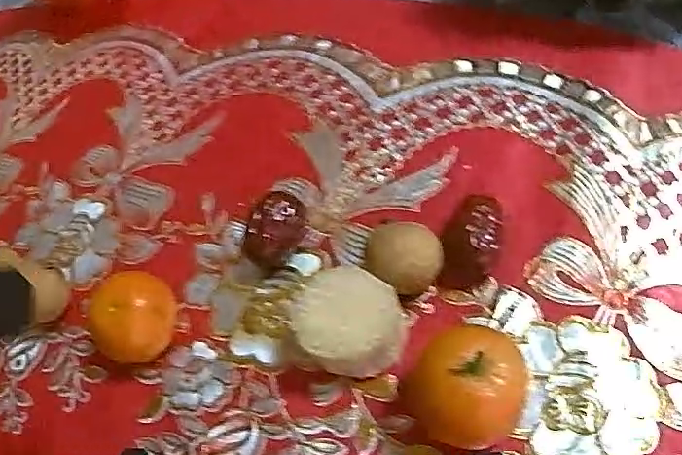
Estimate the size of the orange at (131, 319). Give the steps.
Physical size ≈ 3.2 cm
Opposite edges: (131, 271), (131, 363)
Apparent size = 363 - 271 = 92 px
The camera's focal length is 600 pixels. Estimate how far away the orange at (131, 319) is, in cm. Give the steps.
Depth = focal length × physical size / apparent size = 600 × 3.2 / 92 = 20.9 cm
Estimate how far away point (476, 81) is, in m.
0.23
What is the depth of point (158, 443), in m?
0.20
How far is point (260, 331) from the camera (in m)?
0.21
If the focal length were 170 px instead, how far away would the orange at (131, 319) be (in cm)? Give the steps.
Depth = focal length × physical size / apparent size = 170 × 3.2 / 92 = 5.9 cm
